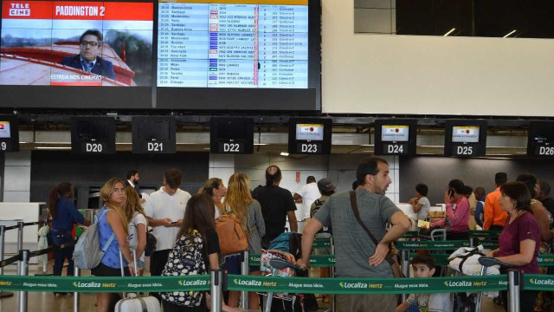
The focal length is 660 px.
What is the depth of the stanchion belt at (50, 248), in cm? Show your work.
Edges: (29, 256), (76, 241)
Physical size: about 40.4 cm
Size in the image = sqrt((76 - 29)^2 + (256 - 241)^2) = 49 px
Depth = focal length * physical size / size in the image = 660 * 40.4 / 49 = 544.2 cm
